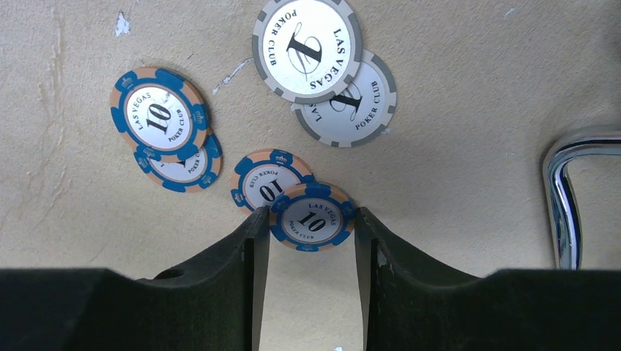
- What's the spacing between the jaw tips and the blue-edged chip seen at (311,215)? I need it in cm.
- 0.3 centimeters.
